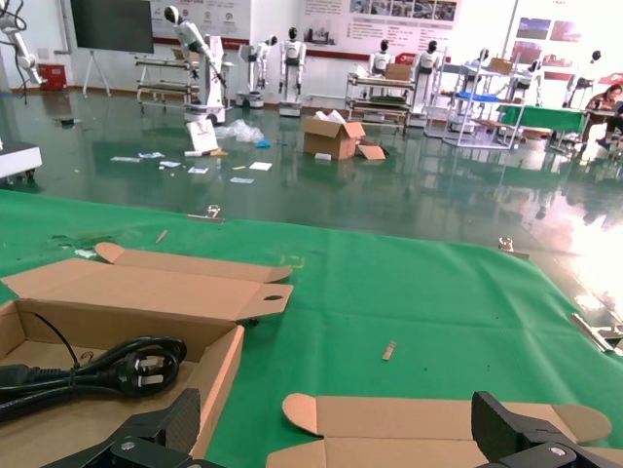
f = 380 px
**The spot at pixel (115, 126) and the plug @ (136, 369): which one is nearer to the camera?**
The plug @ (136, 369).

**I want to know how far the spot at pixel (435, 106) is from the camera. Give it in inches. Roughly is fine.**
Approximately 216 in.

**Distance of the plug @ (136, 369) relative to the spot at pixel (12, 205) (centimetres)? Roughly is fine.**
Approximately 60 cm.

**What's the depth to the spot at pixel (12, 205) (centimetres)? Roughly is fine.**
Approximately 72 cm.

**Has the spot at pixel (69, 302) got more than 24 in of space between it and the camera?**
No.

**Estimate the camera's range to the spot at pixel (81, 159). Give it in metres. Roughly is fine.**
Approximately 3.40 m.

